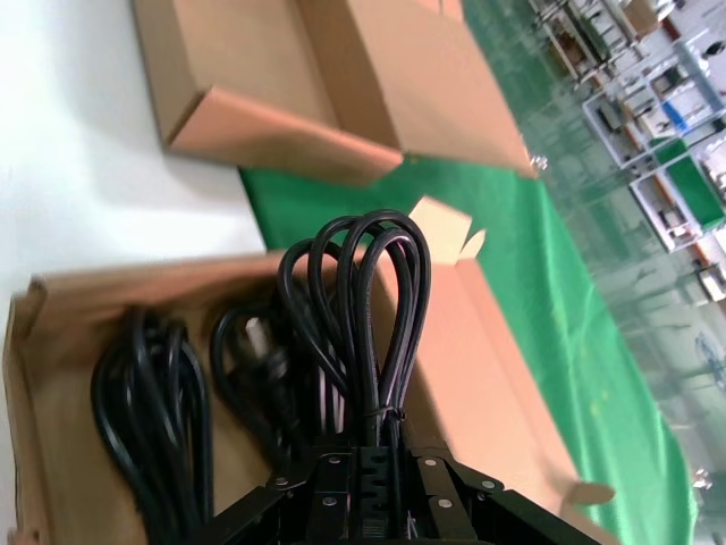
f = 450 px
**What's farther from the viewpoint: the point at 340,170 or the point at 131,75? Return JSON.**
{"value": "point at 340,170"}

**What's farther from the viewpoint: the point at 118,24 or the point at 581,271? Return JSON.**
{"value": "point at 581,271"}

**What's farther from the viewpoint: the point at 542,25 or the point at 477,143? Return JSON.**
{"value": "point at 542,25"}

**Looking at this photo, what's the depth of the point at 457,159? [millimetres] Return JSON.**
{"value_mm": 404}

